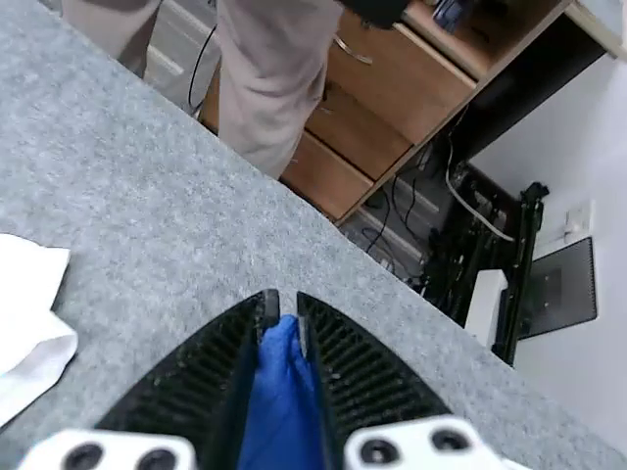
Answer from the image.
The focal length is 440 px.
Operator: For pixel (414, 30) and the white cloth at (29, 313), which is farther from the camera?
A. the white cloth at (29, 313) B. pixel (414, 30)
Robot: B
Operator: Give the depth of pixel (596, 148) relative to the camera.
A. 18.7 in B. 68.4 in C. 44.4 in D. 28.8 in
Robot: C
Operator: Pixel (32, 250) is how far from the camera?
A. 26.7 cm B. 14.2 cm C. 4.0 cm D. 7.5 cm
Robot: A
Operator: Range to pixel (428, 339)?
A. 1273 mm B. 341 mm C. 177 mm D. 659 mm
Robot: B
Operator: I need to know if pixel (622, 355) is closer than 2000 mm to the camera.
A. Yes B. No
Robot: A
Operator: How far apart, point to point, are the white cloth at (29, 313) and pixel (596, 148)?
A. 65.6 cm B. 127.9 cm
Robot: B
